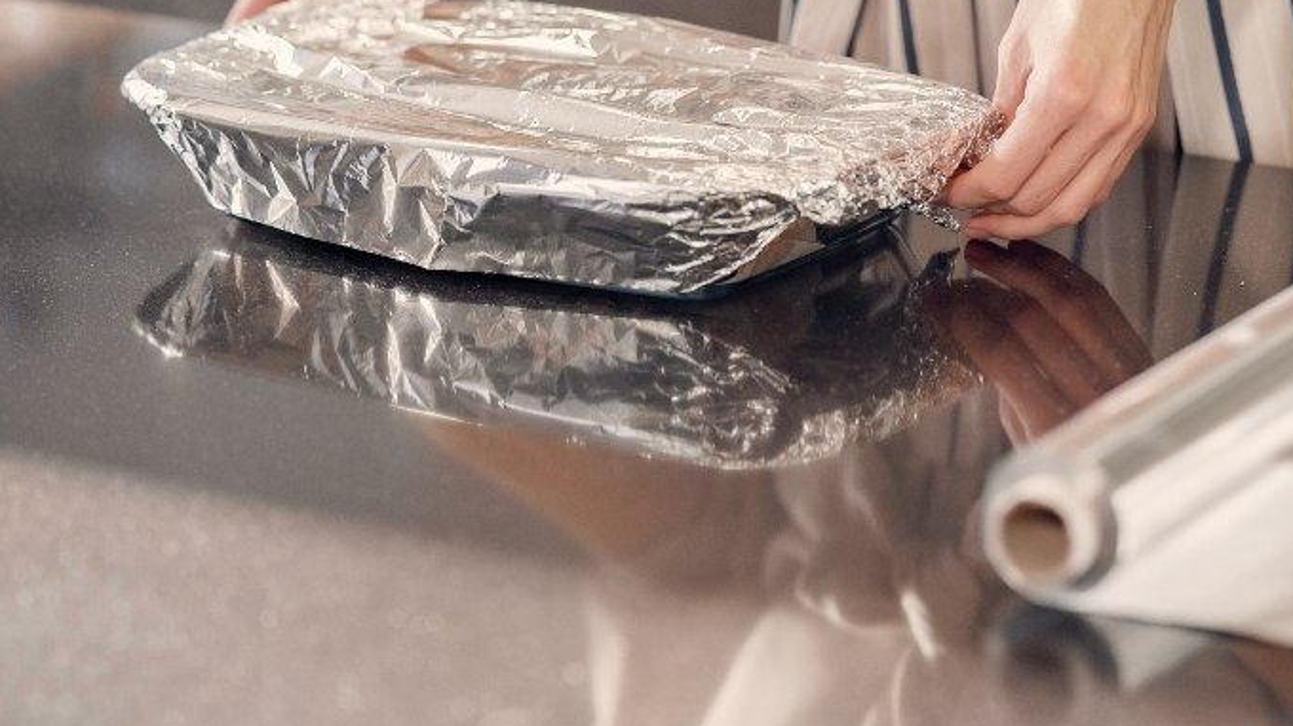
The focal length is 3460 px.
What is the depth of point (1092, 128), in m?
1.40
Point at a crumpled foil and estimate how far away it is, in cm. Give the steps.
Location: (548, 137)
Endpoints: (124, 90), (980, 151)
Apparent size = √((980 − 124)² + (151 − 90)²) = 858 px
Actual size ≈ 34.4 cm
Depth = focal length × actual size ÷ apparent size = 3460 × 34.4 ÷ 858 = 138.7 cm
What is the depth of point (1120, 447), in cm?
110.9
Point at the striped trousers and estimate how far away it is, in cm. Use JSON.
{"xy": [1271, 8], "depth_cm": 172.4}
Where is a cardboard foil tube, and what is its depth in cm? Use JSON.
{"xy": [1196, 420], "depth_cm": 112.6}
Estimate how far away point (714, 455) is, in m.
1.23
